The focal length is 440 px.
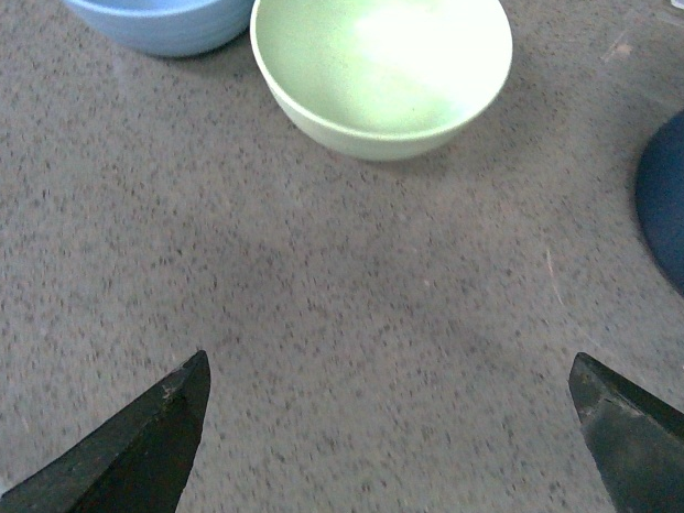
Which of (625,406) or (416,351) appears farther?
(416,351)

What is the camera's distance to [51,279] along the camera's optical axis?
8.75 inches

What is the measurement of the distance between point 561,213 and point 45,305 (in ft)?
0.930

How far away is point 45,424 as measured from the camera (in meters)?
0.200

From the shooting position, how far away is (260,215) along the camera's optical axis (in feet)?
0.796

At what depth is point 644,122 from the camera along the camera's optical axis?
281mm

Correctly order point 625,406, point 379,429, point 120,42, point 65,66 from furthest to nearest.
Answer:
point 65,66, point 120,42, point 379,429, point 625,406

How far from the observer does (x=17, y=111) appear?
0.833ft

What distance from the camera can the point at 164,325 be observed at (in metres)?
0.219

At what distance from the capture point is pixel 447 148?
265mm

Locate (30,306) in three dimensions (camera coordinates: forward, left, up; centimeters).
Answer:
(21.7, 15.5, -2.5)

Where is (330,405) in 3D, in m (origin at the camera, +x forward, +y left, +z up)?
(0.210, 0.005, -0.072)

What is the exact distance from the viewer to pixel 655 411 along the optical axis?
0.077 meters

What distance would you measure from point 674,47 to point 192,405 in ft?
1.253

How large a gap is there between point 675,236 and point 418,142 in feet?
0.489

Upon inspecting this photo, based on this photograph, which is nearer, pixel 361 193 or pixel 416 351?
pixel 416 351

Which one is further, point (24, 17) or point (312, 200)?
point (24, 17)

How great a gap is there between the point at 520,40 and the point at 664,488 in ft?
0.990

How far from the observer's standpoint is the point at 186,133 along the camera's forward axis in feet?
0.842

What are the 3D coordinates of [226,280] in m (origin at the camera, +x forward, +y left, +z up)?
(0.229, 0.060, -0.012)

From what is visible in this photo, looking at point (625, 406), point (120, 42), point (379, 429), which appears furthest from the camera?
point (120, 42)

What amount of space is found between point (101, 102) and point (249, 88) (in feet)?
0.285

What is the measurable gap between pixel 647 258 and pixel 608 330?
5.3cm
